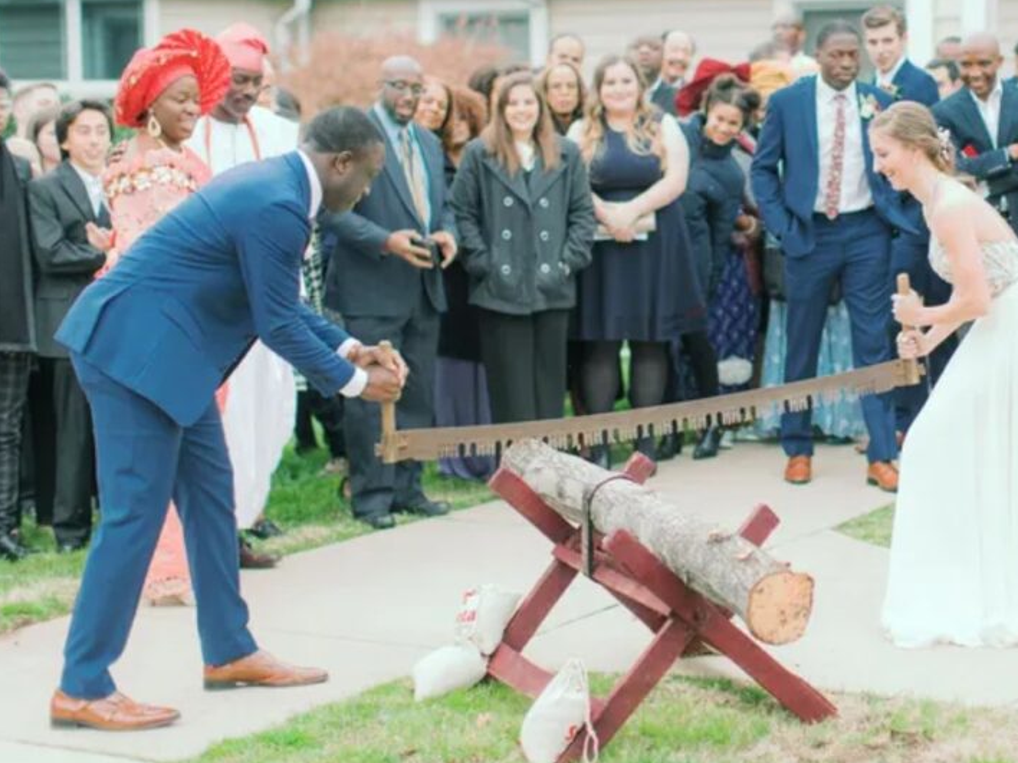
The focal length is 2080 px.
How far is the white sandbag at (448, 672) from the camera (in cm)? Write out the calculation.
Opposite edges: (411, 682), (485, 659)
True span ≈ 25.0 cm
Span in pixels = √((485 - 411)² + (682 - 659)²) = 77 px
Distance = focal length · true span / span in pixels = 2080 · 25.0 / 77 = 675.3 cm
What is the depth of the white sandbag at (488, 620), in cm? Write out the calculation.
Opposite edges: (498, 585), (468, 644)
True span ≈ 21.5 cm
Span in pixels = √((498 - 468)² + (644 - 585)²) = 66 px
Distance = focal length · true span / span in pixels = 2080 · 21.5 / 66 = 677.6 cm
